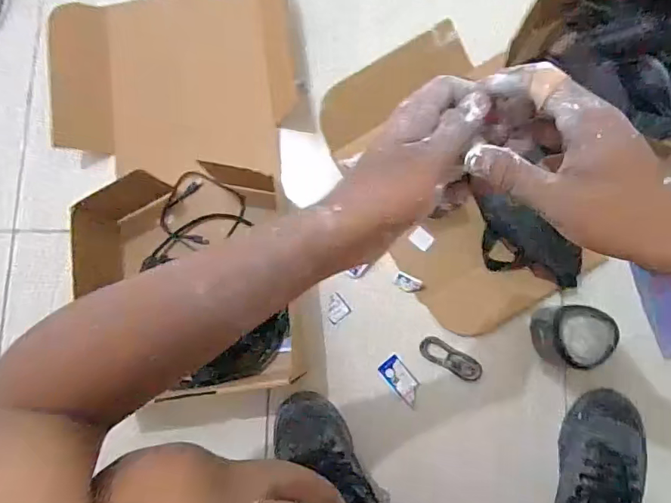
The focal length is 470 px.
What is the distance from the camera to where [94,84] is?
2.560 feet

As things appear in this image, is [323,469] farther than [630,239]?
Yes

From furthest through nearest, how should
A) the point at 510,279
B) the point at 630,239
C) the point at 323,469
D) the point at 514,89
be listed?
the point at 510,279 > the point at 323,469 > the point at 514,89 > the point at 630,239

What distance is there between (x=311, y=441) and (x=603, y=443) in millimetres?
373

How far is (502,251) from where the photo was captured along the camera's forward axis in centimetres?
66.6

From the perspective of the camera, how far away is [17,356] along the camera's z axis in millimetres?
302

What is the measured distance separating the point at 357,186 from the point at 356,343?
451 mm

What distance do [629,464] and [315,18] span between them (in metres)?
0.775

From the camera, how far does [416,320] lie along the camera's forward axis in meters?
0.693

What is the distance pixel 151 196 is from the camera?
75.5 centimetres

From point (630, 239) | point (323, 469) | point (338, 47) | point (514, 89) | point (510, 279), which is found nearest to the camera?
point (630, 239)

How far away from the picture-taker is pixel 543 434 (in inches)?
24.88

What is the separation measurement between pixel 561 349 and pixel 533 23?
1.588ft

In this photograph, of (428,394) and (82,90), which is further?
(82,90)

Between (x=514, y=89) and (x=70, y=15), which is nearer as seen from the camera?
(x=514, y=89)

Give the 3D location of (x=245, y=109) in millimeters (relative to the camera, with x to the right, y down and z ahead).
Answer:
(-170, -273, 921)

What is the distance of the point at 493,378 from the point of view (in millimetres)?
661

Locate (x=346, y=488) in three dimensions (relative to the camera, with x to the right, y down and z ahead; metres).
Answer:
(0.015, 0.297, 0.591)

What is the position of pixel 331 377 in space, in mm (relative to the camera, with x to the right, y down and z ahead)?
(-5, 184, 694)

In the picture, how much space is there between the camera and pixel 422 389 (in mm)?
677

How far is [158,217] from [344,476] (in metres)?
0.480

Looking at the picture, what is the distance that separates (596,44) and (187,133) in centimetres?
68.3

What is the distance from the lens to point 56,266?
81.6cm
